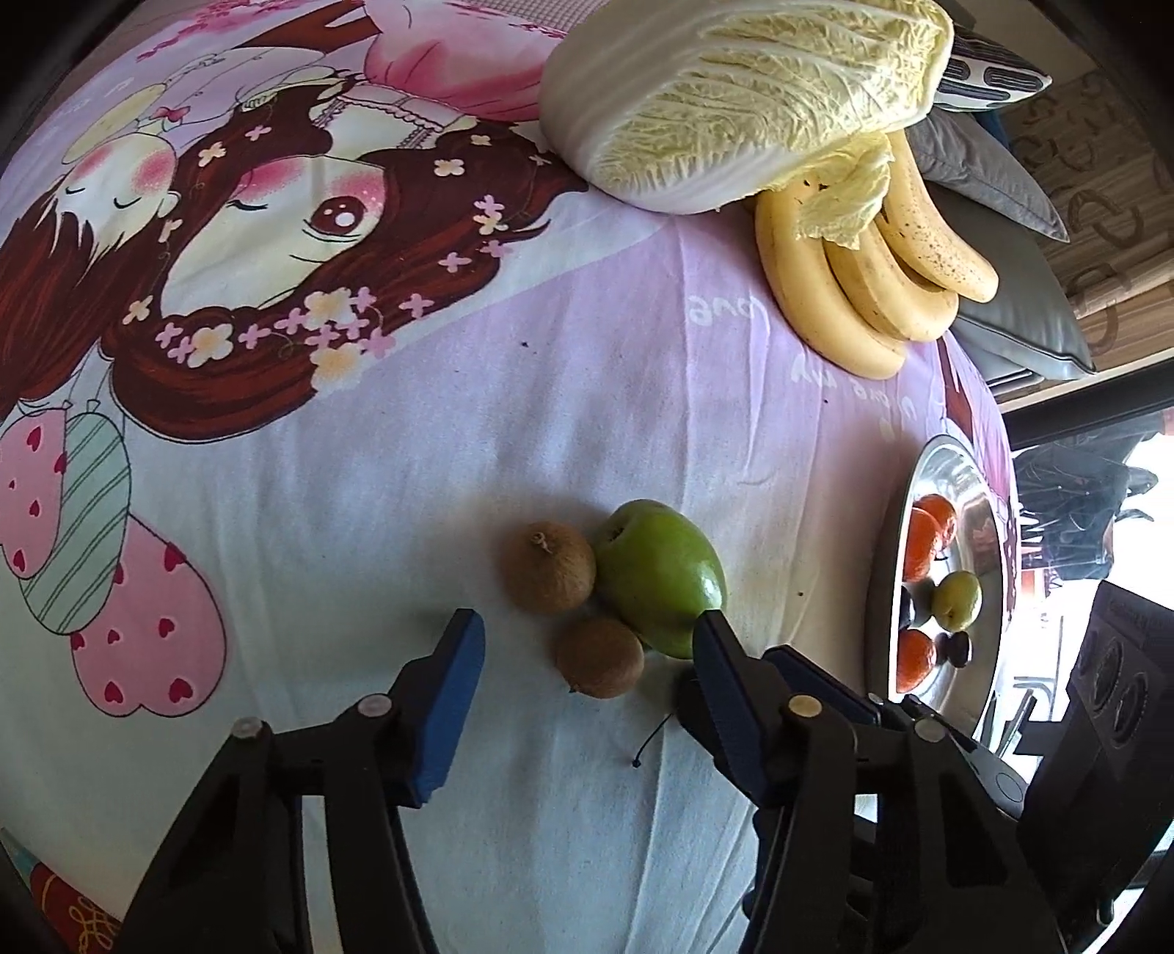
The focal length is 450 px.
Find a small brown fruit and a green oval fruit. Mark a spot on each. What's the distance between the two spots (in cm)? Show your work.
Small brown fruit: pixel (596, 654), depth ≈ 11.8 cm
Green oval fruit: pixel (658, 571), depth ≈ 11.8 cm
Difference in the image plane ≈ 2.8 cm
Depth difference = 11.8 − 11.8 = 0.0 cm
Straight-line distance = √(difference in the image plane² + depth difference²) = √(2.8² + 0.0²) = 2.8 cm
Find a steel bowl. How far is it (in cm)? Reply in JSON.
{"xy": [947, 472], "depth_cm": 23.7}
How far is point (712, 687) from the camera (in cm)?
9.9
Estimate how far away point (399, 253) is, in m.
0.126
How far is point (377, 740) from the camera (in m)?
0.067
